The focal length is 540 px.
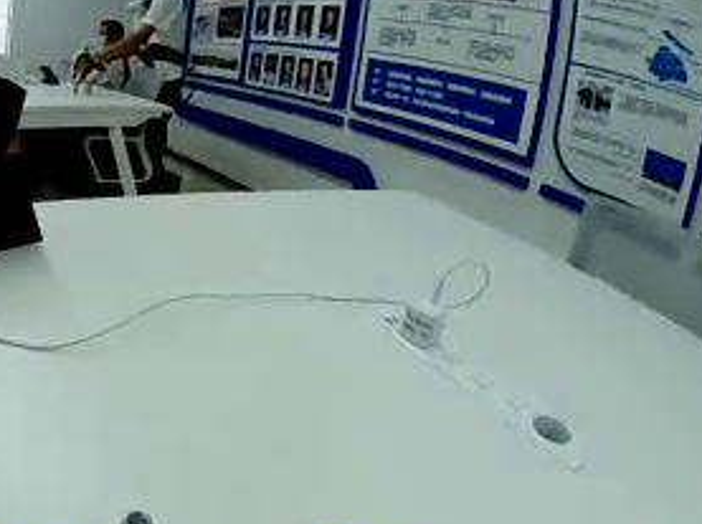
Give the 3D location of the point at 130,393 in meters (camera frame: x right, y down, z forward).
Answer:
(-0.158, 0.097, 0.356)

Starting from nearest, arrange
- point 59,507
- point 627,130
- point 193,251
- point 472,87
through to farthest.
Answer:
point 59,507 < point 193,251 < point 627,130 < point 472,87

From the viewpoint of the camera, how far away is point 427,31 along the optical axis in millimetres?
2527

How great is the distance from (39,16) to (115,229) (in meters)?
4.193

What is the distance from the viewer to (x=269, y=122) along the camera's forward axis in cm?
358.3

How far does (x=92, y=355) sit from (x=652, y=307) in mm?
972

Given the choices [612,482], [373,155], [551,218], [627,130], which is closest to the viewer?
[612,482]

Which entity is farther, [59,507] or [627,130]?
[627,130]

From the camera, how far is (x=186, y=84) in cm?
437.7

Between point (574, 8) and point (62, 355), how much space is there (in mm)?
2293

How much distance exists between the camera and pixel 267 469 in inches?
12.73

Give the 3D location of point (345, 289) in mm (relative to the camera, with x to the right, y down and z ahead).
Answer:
(-6, 33, 633)

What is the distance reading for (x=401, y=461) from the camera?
364mm

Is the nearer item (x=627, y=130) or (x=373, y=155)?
(x=627, y=130)

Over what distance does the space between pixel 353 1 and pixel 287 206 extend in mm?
2377

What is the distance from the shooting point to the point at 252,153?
3784 mm

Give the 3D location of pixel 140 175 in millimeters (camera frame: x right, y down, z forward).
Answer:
(-983, -422, 2376)

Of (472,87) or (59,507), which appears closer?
(59,507)

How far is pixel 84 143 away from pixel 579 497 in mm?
2383

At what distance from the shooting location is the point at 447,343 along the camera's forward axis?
0.559 meters

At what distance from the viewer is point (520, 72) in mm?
2199

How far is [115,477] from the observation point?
278 mm

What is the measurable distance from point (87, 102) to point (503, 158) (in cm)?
183.7
